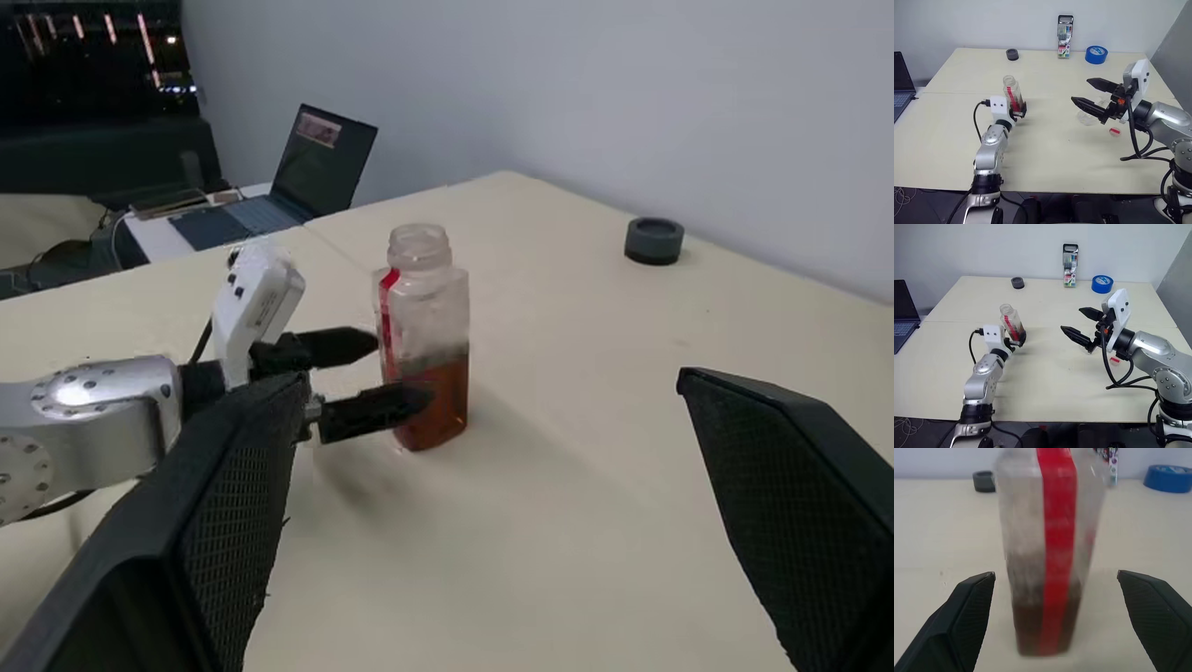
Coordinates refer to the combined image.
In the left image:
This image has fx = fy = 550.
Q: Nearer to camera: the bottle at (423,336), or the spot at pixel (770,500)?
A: The spot at pixel (770,500)
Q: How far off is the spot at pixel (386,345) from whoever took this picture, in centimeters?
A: 34.3 cm
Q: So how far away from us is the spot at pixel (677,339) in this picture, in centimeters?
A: 49.7 cm
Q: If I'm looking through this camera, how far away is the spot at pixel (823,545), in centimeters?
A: 6.6 cm
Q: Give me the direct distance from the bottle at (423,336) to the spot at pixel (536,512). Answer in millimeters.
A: 131 mm
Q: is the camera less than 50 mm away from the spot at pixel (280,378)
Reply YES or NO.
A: NO
